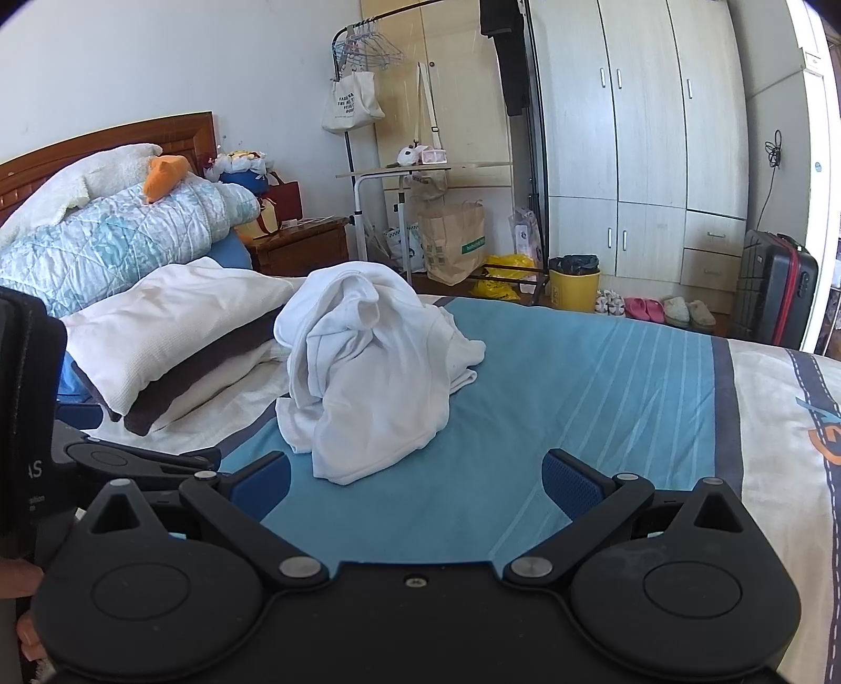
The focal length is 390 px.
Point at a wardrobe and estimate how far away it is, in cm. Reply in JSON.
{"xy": [640, 81], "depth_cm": 120.5}
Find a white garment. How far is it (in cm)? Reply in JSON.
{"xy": [375, 364], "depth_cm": 43.1}
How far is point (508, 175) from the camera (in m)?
1.83
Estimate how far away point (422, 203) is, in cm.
203.7
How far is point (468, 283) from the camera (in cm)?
191.2
